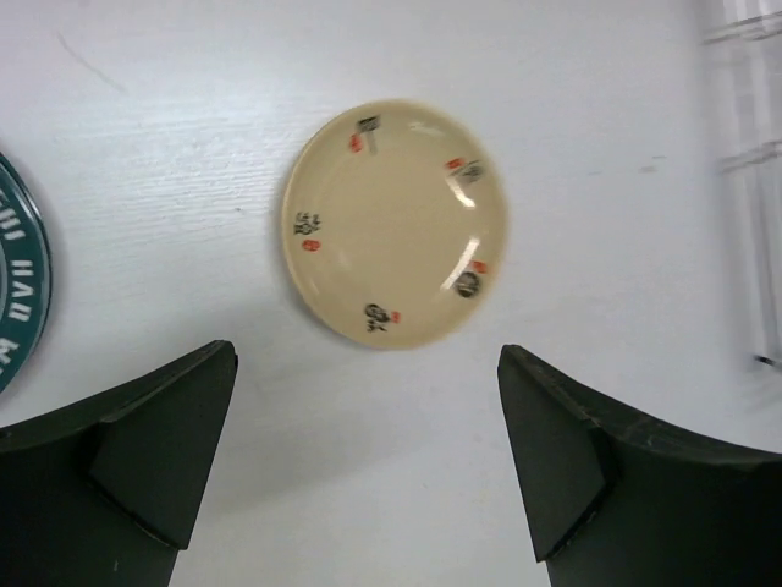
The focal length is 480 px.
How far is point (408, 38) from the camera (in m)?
0.306
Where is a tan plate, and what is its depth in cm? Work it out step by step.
Pixel: (395, 202)
Endpoints: (394, 100), (394, 347)
Size in pixels = 347 − 100 = 247 px
Actual size ≈ 15.2 cm
Depth = focal length × actual size ÷ size in pixels = 480 × 15.2 ÷ 247 = 29.5 cm
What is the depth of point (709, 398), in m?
0.440
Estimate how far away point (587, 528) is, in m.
0.084
